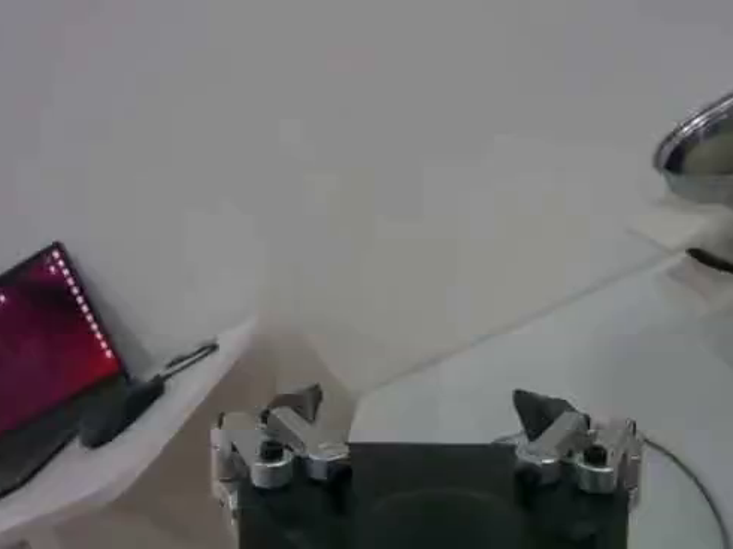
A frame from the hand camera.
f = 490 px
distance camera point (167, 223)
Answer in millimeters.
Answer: 765 millimeters
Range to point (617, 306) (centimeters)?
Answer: 63.7 centimeters
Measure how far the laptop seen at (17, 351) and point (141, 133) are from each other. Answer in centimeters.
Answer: 42.0 centimeters
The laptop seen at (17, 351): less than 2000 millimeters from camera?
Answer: yes
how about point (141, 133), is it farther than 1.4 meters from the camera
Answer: no
